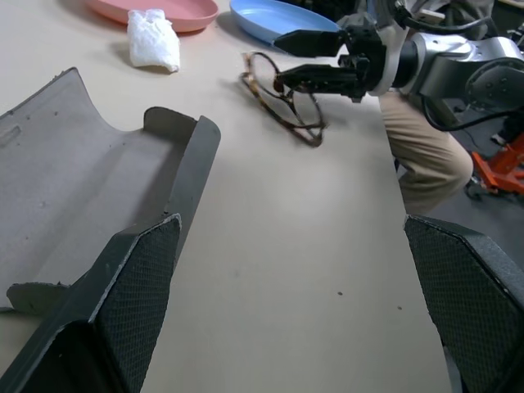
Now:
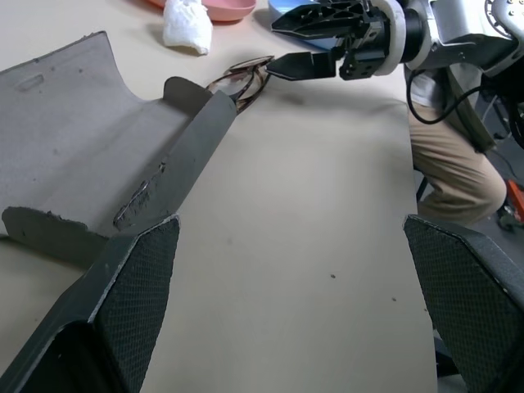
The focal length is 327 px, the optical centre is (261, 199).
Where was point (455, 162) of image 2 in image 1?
[424, 143]
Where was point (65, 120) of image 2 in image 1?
[48, 168]
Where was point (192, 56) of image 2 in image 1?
[163, 75]
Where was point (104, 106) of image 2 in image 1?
[84, 145]
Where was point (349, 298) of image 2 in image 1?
[359, 313]
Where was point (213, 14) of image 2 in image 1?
[177, 26]
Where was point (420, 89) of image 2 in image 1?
hidden
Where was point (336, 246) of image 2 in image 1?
[339, 260]
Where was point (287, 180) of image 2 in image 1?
[281, 199]
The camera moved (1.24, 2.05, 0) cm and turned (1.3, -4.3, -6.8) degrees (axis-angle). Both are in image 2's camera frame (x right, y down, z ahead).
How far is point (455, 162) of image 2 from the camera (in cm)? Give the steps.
In image 1: (424, 143)
Lens distortion: small
Corrected for the turn = (424, 143) rotated by (-1.3, 4.3, 6.8) degrees = (461, 170)
Parallax in y = 170 - 162 = 8 px, too small to triangulate
Estimated depth ≈ 87.1 cm
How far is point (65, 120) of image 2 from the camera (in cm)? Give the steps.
In image 1: (48, 168)
Lens distortion: small
Corrected for the turn = (48, 168) rotated by (-1.3, 4.3, 6.8) degrees = (86, 154)
Parallax in y = 154 - 120 = 34 px
Pixels from centre = 154 - 199 = -45 px
Depth = (focal length · move down - pixels from centre · move ahead) / parallax = (327 · 2.05 - (-45) · 0) / 34 = (670.35 - 0) / 34 = 670.35 / 34 = 19.7 cm
